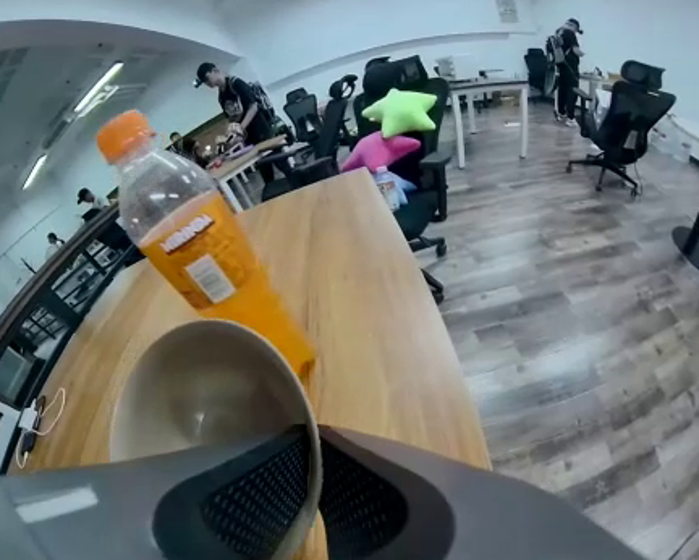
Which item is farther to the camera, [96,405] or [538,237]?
[538,237]

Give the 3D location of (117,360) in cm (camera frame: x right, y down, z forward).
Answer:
(-44.0, 14.3, 32.4)

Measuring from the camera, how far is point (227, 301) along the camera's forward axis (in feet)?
0.49

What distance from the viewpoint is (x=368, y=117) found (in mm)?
1120

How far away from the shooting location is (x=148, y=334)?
0.35 meters

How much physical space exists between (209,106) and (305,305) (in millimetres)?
5433

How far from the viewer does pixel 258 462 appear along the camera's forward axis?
66 mm

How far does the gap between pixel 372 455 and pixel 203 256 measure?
13.3 cm

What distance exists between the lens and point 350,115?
4.24 meters

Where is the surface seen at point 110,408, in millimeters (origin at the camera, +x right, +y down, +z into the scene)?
(-369, 193, 238)

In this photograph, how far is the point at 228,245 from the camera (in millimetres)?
139

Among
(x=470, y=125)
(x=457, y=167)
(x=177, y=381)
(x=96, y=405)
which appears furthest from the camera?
(x=470, y=125)

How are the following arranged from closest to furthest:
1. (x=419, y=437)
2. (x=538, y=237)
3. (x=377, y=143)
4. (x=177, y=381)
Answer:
1. (x=177, y=381)
2. (x=419, y=437)
3. (x=377, y=143)
4. (x=538, y=237)

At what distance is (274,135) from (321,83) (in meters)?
2.51

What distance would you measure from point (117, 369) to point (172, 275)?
0.39 m

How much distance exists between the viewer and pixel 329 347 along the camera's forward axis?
245 millimetres

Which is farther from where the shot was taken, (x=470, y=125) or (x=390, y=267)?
(x=470, y=125)

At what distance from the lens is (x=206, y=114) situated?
379.2cm

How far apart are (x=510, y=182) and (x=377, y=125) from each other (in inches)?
55.75

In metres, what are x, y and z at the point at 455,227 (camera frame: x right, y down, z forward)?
(0.720, -0.363, 1.623)

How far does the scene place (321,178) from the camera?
116.3cm

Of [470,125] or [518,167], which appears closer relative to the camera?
[518,167]

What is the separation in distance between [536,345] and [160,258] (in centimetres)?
124.3
